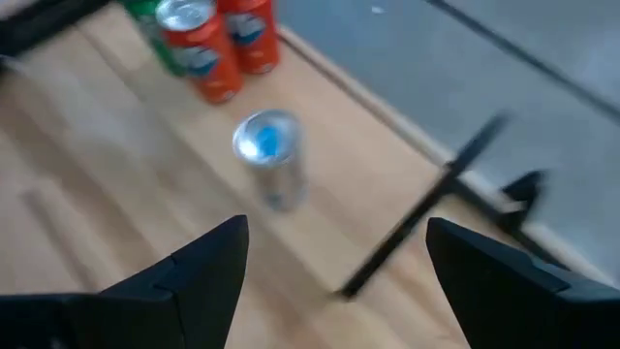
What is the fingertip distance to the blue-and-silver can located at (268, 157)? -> Around 14.9 cm, I'd say.
